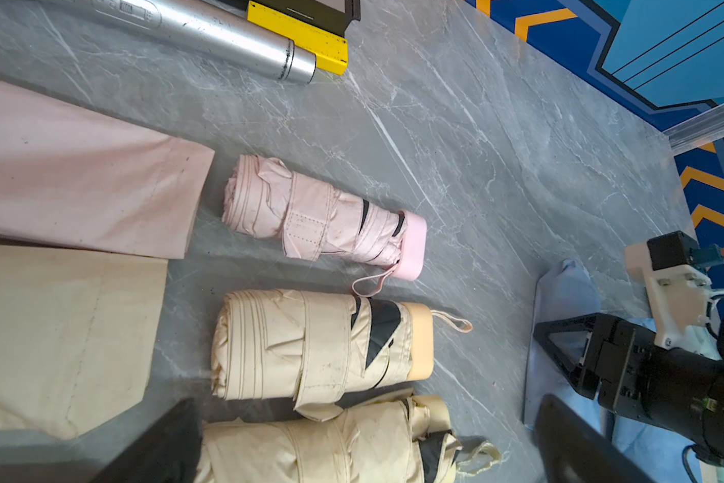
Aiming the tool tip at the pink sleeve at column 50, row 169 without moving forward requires 17.5 cm to the left and 2.7 cm up.
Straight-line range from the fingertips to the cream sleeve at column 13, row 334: 17.4 cm.
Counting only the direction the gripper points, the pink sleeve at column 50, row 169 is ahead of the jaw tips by 11.7 cm.
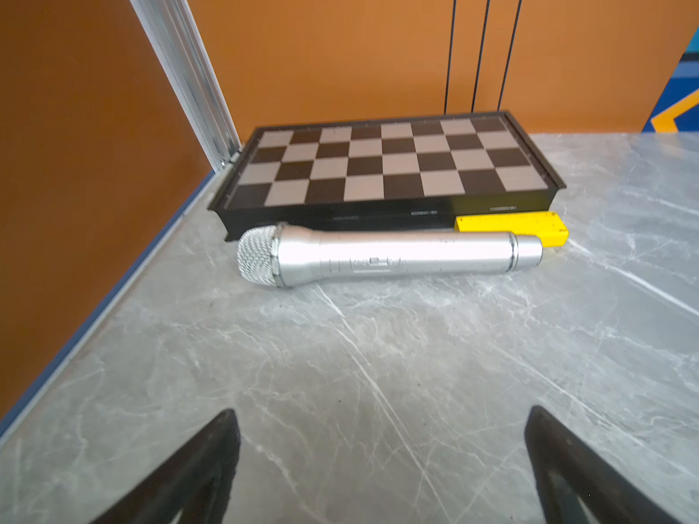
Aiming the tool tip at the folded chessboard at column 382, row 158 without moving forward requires 0.1 cm to the left and 3.7 cm up.
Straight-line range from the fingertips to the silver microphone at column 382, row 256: 13.6 cm.
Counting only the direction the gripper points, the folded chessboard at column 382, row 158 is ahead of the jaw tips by 25.0 cm.
